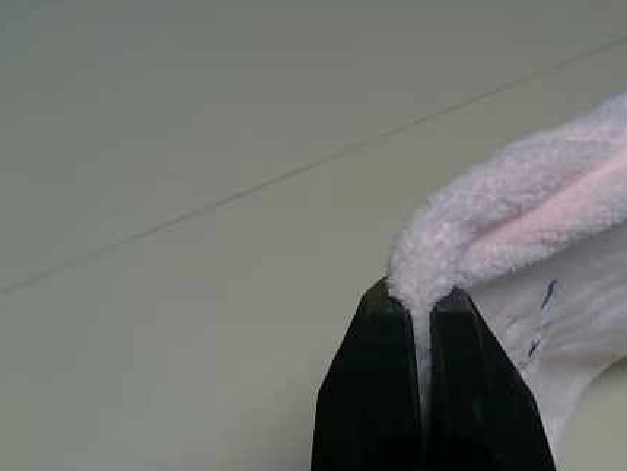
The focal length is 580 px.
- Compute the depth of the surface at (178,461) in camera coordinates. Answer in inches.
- Roughly 12.0 inches.
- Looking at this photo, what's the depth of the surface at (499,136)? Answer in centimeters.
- Roughly 47.4 centimeters.
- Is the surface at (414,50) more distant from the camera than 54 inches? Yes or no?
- No.
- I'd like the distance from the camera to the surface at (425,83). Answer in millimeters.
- Roughly 541 millimeters.
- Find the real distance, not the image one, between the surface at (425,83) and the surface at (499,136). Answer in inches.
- Roughly 4.1 inches.
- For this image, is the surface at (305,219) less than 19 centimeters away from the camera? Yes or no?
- No.
